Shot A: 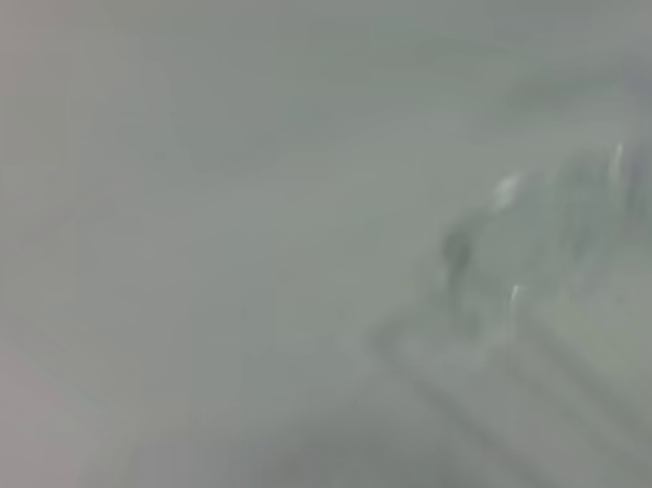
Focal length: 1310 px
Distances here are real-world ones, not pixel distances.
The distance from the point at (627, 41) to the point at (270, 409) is 24.5 centimetres.
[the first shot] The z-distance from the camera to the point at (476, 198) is 45.3 centimetres.
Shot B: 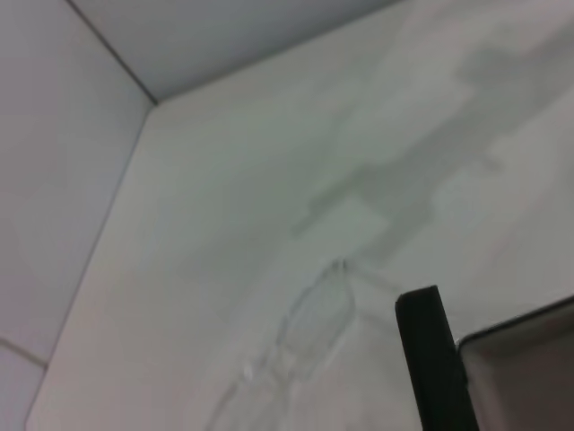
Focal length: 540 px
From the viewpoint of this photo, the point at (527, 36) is 46.1 centimetres away.
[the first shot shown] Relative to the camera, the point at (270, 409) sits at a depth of 38.0 centimetres.
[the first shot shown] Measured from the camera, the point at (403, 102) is 49.1 centimetres away.
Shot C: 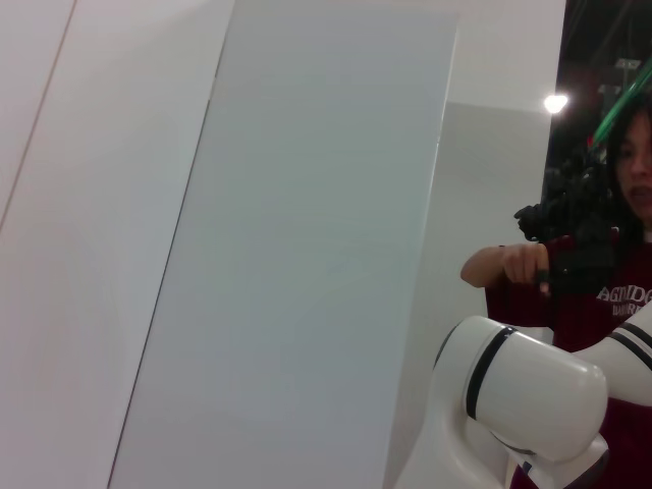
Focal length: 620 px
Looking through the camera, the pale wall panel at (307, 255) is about 97.8 centimetres away.
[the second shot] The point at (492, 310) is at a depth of 32.6 centimetres.
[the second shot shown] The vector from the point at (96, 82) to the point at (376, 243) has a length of 39.8 centimetres.
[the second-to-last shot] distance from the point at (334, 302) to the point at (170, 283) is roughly 16.7 centimetres
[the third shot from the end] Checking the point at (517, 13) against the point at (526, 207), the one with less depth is the point at (526, 207).
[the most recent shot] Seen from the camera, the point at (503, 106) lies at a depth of 215.4 centimetres.
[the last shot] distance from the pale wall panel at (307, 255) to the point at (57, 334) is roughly 39.2 centimetres
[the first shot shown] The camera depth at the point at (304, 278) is 41.9 centimetres.
